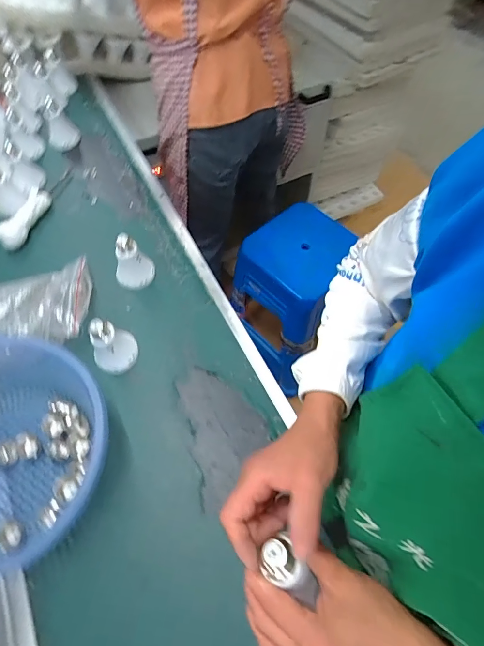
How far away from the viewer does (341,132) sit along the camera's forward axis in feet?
4.475

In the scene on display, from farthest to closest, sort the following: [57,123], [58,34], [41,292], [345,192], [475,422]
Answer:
[345,192] > [58,34] > [57,123] > [41,292] > [475,422]

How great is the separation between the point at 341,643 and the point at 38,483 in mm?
402

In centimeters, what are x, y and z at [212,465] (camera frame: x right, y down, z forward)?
(-4.0, 19.0, 50.0)

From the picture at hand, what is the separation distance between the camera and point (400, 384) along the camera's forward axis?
22.2cm

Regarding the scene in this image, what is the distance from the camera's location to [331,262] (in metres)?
0.995

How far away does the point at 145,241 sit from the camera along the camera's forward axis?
69.6 cm

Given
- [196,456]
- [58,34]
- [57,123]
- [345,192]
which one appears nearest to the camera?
[196,456]

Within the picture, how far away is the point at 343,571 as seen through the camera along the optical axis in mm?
279

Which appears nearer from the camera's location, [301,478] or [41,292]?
[301,478]

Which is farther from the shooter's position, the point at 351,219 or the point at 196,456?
the point at 351,219

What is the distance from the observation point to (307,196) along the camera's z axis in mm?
1503

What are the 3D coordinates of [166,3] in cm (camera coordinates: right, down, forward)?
(-14.0, -58.9, 68.9)

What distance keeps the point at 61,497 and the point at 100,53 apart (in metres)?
1.105

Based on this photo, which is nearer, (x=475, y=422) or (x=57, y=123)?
(x=475, y=422)

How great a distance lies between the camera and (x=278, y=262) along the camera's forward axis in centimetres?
98.1

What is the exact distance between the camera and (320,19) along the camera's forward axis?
1.213 metres

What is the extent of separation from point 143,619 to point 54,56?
1.159m

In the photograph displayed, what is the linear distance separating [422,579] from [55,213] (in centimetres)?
80.5

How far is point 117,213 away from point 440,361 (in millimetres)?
687

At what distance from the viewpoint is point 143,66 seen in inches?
41.04

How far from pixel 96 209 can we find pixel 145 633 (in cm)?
69.0

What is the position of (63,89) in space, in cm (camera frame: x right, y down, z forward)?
(-44.5, -58.3, 93.3)
